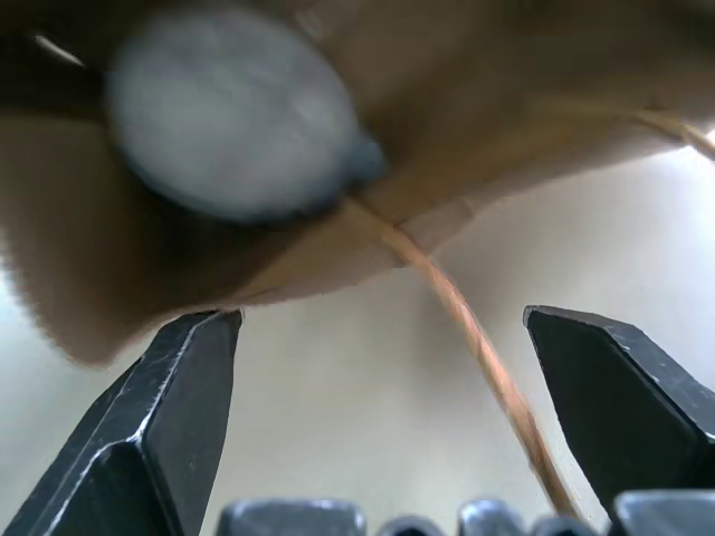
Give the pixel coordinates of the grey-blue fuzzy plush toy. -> (229, 111)
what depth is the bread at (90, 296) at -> No bread in view, so I can't say.
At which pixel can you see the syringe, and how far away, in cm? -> This photo doesn't show any syringe.
